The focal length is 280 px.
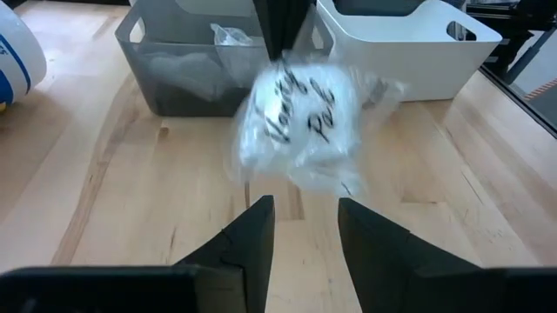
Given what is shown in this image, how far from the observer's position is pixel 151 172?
0.264m

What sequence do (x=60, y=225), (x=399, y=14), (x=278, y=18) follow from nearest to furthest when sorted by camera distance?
(x=278, y=18) → (x=60, y=225) → (x=399, y=14)

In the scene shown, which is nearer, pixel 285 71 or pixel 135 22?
pixel 285 71

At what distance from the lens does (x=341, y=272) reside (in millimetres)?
227

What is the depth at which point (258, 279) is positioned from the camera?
7.4 centimetres

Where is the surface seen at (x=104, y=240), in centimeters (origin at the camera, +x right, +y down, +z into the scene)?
(-13.9, 6.3, 21.9)

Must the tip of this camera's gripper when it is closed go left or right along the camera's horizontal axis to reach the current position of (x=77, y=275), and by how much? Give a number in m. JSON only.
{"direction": "left", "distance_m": 0.036}

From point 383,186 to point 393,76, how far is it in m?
0.132

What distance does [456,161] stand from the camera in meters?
0.324

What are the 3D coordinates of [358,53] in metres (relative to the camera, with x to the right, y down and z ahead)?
(0.080, -0.112, 0.293)

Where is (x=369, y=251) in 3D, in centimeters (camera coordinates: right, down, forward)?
(2.4, 2.5, 7.8)

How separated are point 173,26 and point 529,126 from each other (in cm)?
49.0

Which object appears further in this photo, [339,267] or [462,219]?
[462,219]

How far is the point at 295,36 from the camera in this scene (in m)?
0.168

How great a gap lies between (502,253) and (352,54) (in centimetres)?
23.8

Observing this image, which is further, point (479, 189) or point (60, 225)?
point (479, 189)

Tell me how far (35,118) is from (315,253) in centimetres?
31.4

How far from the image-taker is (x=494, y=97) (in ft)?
1.384

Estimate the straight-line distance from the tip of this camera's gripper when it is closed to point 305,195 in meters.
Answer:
0.162

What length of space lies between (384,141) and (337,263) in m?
0.165

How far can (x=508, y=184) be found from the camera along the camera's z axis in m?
0.312

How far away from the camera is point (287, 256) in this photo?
0.229 m

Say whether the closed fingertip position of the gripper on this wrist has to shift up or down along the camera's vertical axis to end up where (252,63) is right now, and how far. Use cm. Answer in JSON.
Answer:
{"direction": "up", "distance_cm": 11.3}

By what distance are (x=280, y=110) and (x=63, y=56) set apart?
0.380 metres

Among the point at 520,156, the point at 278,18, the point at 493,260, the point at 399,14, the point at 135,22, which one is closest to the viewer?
the point at 278,18

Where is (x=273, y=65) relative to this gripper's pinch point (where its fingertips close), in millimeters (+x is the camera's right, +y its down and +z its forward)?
(-15, -77, 61)

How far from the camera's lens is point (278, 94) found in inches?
6.31
